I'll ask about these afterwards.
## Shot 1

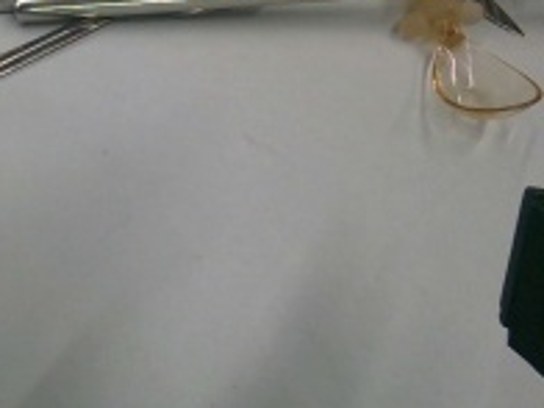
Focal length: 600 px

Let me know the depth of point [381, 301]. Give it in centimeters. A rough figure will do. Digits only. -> 16
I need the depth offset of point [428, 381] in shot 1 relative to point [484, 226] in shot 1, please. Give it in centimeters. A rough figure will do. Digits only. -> -3
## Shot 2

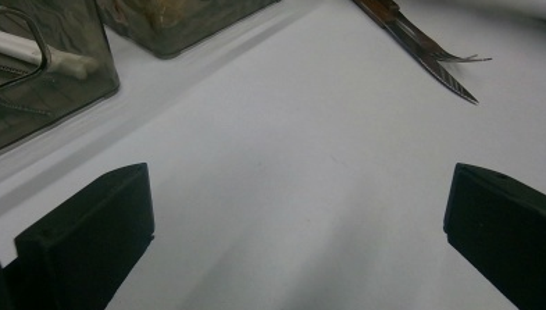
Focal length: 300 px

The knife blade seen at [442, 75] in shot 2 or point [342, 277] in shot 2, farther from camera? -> knife blade seen at [442, 75] in shot 2
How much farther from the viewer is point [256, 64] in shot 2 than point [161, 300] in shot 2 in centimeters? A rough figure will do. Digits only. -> 10
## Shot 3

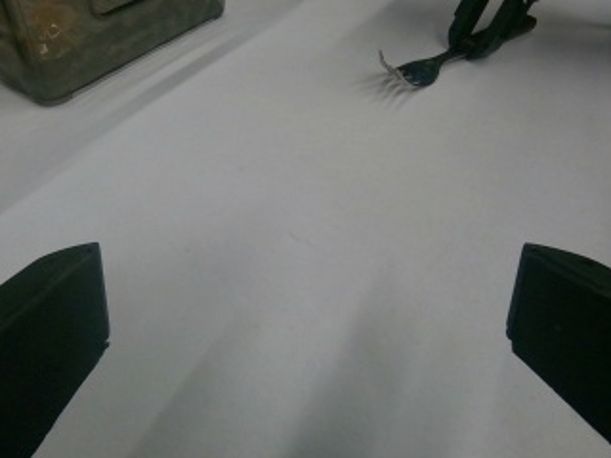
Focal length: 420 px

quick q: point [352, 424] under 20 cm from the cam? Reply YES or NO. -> YES
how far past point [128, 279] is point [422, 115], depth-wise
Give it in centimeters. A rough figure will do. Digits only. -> 10
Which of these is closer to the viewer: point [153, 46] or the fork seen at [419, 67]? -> point [153, 46]
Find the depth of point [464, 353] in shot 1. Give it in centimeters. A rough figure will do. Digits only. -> 16
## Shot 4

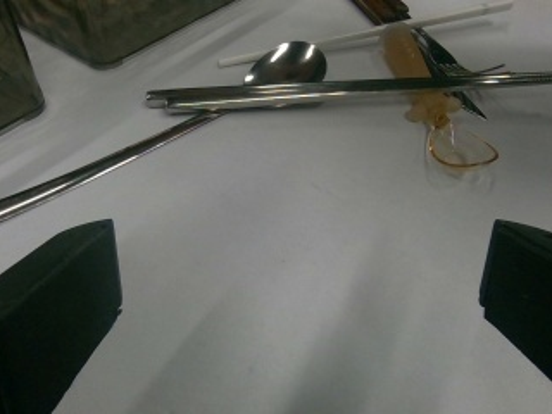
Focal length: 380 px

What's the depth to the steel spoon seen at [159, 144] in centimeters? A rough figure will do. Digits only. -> 18
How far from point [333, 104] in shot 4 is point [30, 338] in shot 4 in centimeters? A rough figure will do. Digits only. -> 19
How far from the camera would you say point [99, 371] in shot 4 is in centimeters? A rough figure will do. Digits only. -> 11
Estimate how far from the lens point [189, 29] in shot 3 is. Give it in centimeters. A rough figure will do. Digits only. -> 25
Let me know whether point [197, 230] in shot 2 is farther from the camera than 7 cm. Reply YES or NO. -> YES
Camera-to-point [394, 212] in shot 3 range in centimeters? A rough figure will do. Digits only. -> 19
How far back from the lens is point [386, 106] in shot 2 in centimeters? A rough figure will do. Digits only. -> 21
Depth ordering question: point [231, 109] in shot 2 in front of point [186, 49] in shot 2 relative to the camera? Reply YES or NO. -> YES
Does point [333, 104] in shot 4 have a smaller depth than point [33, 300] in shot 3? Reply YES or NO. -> NO
